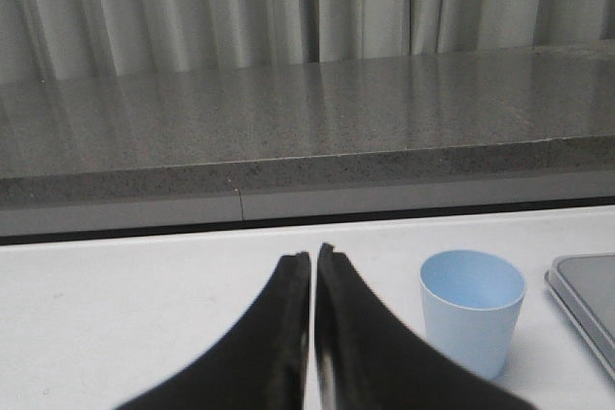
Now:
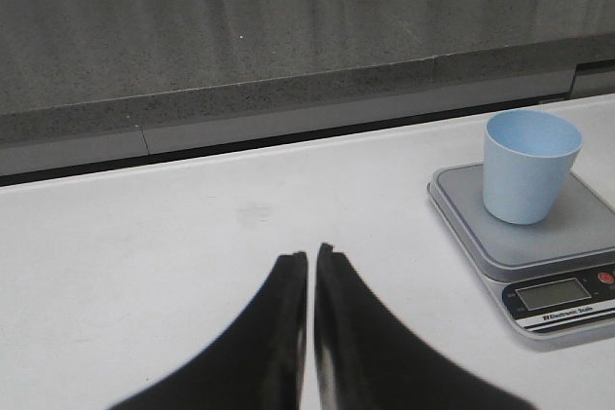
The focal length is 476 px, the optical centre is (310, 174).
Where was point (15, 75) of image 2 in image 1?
[134, 139]
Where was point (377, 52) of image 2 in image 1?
[483, 132]
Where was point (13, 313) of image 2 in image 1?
[95, 362]
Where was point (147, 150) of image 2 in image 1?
[242, 216]
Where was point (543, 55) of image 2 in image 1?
out of view
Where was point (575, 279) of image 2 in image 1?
out of view
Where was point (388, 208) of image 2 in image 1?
hidden
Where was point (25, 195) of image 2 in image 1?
[125, 249]
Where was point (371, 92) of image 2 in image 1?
[476, 172]
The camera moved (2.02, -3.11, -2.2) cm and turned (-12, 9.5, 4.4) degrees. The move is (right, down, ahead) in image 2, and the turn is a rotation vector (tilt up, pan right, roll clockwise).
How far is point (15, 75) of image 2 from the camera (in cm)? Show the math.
Match in image 1: (134, 139)
Lens distortion: small
Corrected for the turn = (134, 139) rotated by (12, -9.5, -4.4) degrees = (22, 47)
Disparity in y = 47 - 75 = -28 px
Pixels from centre = 47 - 174 = -127 px
Depth = (focal length * move down - pixels from centre * move ahead) / disparity = (476 * (-3.11) - (-127) * (-2.2)) / (-28) = (-1480.36 - 279.4) / (-28) = -1759.76 / (-28) = 62.8 cm
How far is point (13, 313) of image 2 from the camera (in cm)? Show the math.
Match in image 1: (95, 362)
Lens distortion: small
Corrected for the turn = (95, 362) rotated by (12, -9.5, -4.4) degrees = (22, 284)
Disparity in y = 284 - 313 = -29 px
Pixels from centre = 284 - 174 = 110 px
Depth = (focal length * move down - pixels from centre * move ahead) / disparity = (476 * (-3.11) - 110 * (-2.2)) / (-29) = (-1480.36 - (-242)) / (-29) = -1238.36 / (-29) = 42.7 cm
